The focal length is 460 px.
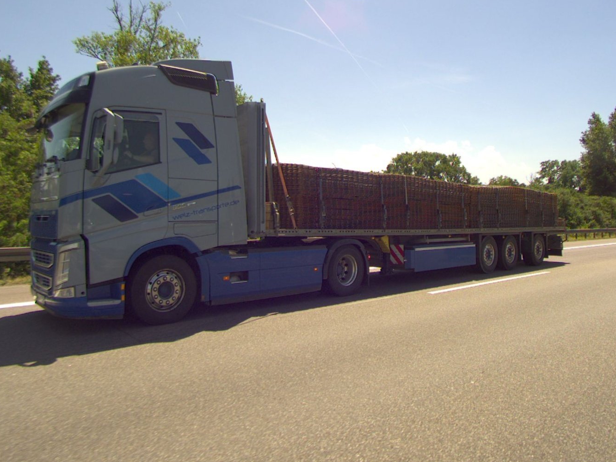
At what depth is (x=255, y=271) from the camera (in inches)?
305

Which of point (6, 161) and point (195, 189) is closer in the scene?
point (195, 189)

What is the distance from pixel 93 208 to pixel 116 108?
145 cm

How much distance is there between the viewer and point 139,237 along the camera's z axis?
20.8 feet

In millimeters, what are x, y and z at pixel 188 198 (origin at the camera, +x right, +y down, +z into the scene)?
(-1771, -462, 6778)

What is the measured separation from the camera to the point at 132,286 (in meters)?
6.49

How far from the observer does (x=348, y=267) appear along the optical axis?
8.99 meters

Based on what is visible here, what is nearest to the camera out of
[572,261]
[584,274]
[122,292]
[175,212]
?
[122,292]

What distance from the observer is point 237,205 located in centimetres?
733

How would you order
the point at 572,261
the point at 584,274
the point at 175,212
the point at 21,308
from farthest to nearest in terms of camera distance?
the point at 572,261 > the point at 584,274 > the point at 21,308 > the point at 175,212

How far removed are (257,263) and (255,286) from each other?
36 centimetres

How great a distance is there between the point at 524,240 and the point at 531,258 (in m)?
1.18

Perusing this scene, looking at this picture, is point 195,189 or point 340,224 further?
point 340,224

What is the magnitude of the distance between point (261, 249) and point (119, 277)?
2917 millimetres

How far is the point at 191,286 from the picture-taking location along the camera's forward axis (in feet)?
22.3

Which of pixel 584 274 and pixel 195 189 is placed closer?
pixel 195 189

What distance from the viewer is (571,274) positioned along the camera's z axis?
12.0 meters

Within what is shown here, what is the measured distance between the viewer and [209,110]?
7048 mm

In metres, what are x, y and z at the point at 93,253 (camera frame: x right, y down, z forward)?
(-3.12, 0.31, 6.70)

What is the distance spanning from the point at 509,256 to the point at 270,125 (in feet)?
29.9

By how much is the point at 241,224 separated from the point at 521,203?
33.7 ft

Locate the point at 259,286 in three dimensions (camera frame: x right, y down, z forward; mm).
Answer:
(-801, 883, 7610)

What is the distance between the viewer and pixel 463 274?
1224 cm
